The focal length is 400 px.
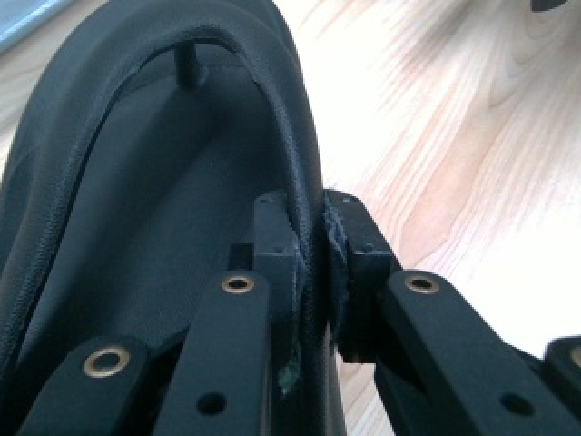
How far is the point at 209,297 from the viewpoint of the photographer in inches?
2.73

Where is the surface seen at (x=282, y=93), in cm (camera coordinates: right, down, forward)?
(-0.2, -2.9, 9.3)

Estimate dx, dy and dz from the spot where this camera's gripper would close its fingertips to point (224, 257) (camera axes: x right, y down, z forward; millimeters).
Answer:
(-26, 12, 25)

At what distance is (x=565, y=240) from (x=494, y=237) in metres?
0.041

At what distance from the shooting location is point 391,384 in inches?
2.91

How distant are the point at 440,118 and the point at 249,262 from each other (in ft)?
0.630

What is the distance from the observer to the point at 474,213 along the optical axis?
0.712 feet

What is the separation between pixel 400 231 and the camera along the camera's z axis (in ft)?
0.672

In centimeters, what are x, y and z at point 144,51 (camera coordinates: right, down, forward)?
(-3.4, -3.8, 8.9)

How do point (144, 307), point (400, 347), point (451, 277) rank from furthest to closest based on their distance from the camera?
point (451, 277) → point (144, 307) → point (400, 347)

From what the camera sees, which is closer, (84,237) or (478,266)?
(84,237)

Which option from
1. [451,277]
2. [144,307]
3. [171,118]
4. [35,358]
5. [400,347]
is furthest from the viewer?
[451,277]

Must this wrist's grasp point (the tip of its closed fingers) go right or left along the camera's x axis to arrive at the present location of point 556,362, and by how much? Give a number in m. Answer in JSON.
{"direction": "right", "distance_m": 0.036}

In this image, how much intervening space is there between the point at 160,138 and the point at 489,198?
0.175 m

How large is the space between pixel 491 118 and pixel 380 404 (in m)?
0.179

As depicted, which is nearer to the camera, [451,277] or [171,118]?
[171,118]

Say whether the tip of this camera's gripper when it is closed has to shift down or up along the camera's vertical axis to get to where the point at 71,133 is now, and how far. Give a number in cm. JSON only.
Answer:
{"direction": "up", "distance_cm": 2.0}

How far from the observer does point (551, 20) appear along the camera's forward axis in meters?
0.291

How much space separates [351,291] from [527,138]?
21.9 centimetres

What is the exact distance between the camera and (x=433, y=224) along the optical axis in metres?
0.210

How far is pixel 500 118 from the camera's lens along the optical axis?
247mm

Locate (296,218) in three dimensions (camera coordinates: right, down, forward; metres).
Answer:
(0.001, 0.000, 0.090)

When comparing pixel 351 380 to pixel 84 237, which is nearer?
pixel 84 237

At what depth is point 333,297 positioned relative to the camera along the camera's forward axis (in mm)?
85

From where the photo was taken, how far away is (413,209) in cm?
21.1

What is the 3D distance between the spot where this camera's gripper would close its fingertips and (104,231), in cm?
6.9

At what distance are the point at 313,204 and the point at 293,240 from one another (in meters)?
0.013
